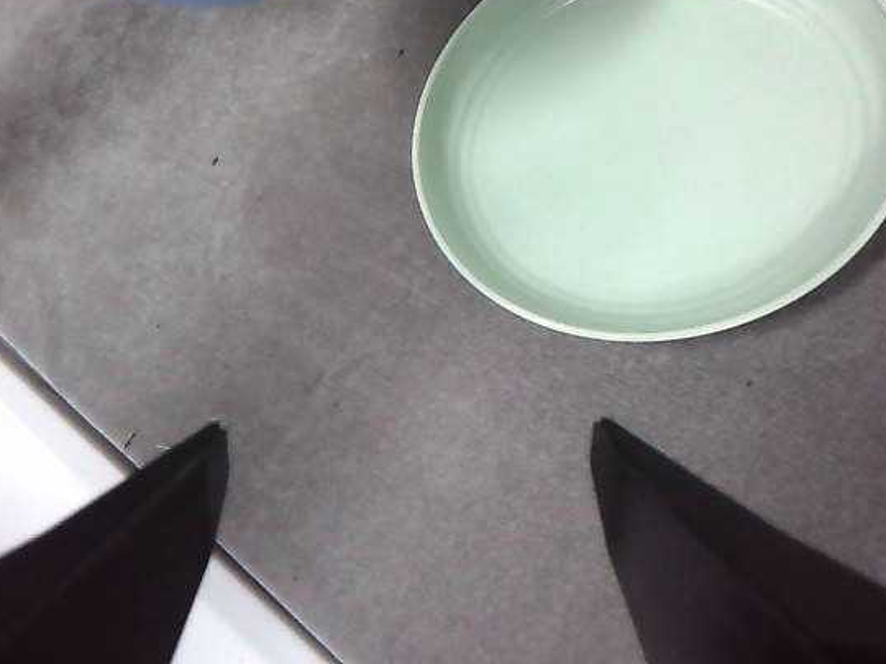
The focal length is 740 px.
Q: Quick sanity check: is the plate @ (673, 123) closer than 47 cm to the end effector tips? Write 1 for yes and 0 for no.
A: 1
